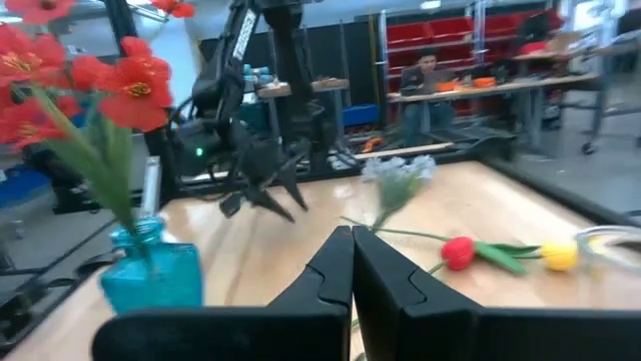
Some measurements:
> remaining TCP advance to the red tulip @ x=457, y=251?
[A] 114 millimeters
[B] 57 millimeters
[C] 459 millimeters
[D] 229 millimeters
[D] 229 millimeters
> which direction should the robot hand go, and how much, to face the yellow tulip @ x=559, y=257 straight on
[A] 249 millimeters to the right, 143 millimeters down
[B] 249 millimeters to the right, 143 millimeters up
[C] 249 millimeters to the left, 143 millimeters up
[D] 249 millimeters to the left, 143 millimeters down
[A] 249 millimeters to the right, 143 millimeters down
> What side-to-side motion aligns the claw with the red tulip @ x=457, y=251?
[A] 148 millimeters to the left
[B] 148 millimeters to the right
[B] 148 millimeters to the right
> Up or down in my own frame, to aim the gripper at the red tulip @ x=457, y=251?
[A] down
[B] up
[A] down
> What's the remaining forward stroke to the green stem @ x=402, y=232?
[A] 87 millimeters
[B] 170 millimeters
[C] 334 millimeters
[C] 334 millimeters
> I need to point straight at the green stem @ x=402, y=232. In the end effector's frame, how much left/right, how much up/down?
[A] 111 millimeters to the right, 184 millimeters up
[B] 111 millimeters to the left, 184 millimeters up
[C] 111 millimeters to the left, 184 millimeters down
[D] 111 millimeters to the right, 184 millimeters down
[D] 111 millimeters to the right, 184 millimeters down
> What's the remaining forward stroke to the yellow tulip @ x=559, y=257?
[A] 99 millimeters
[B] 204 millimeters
[B] 204 millimeters
